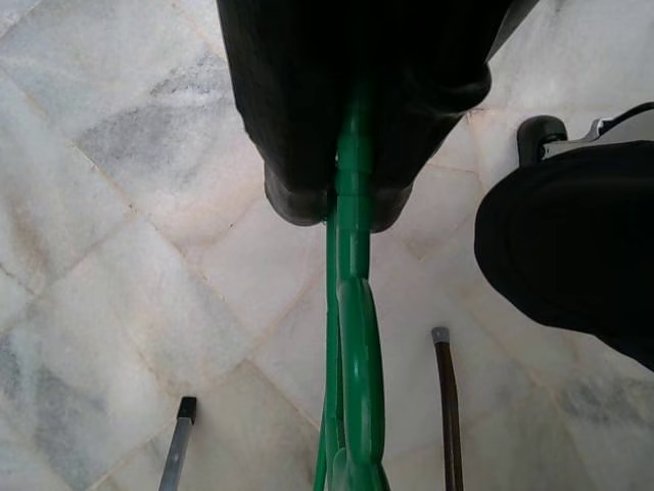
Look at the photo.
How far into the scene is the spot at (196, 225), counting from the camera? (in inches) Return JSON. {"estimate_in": 24.5}
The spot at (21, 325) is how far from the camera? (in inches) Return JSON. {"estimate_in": 24.8}
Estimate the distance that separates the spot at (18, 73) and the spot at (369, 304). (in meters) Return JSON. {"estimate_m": 0.780}
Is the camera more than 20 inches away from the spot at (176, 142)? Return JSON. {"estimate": true}
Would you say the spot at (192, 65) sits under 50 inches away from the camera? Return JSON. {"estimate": true}
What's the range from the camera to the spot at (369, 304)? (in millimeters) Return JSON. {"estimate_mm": 65}
